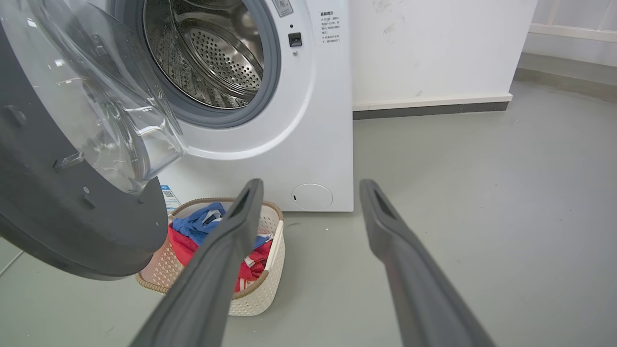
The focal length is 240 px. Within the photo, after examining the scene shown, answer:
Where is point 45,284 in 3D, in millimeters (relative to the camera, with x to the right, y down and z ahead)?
(-775, 328, 672)

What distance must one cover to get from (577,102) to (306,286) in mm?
1358

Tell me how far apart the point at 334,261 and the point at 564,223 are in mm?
600

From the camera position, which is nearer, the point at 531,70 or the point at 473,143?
the point at 473,143

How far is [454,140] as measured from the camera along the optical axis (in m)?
0.924

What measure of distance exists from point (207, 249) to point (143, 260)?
0.847 ft

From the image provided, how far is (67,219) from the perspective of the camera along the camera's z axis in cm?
19.0

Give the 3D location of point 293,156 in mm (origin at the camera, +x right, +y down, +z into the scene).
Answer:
(-38, -40, 581)

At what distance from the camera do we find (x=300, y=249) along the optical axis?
0.661 m

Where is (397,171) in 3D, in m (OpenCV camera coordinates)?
(0.306, -0.007, 0.847)

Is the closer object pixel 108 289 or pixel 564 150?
pixel 108 289

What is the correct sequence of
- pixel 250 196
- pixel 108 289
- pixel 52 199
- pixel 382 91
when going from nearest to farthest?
pixel 250 196, pixel 52 199, pixel 108 289, pixel 382 91

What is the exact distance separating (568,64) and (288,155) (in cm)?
154.7

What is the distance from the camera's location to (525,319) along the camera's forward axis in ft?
1.533

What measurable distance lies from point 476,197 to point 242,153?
2.215 feet

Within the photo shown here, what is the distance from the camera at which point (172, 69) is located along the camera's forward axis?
2.444 ft

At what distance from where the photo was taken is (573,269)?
0.519 m

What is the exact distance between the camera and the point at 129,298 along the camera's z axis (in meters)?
0.608

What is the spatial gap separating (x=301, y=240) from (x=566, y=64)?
157.6cm

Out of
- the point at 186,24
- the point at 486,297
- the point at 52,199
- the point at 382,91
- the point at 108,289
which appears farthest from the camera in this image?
the point at 382,91

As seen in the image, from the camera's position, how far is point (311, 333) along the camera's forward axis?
19.85 inches

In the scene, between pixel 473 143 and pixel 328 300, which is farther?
pixel 473 143

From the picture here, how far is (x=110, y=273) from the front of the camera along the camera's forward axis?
23.4 cm
